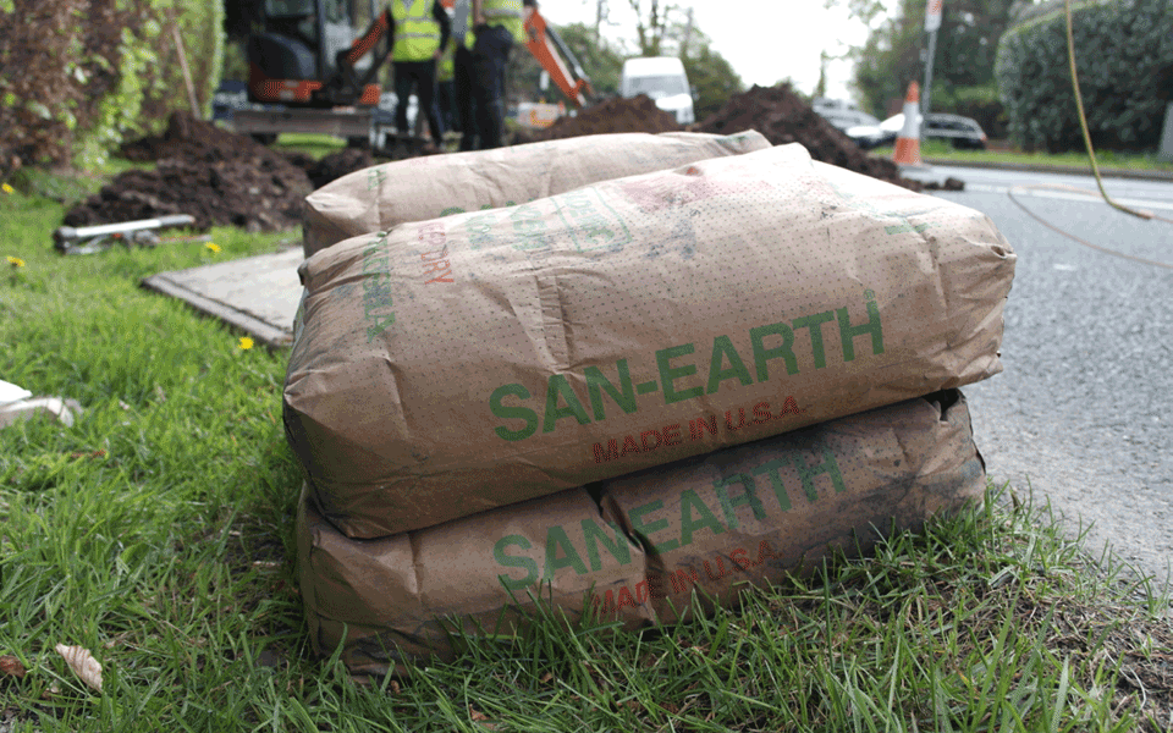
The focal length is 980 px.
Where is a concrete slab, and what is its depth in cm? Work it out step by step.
Pixel: (242, 292)
Edge pixels: (143, 280), (299, 299)
Size in the image = √((299 - 143)² + (299 - 280)²) = 157 px
Real size ≈ 35.0 cm
Depth = focal length × real size / size in the image = 980 × 35.0 / 157 = 218.5 cm
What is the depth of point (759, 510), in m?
1.252
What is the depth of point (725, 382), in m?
1.200
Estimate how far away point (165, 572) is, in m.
1.321
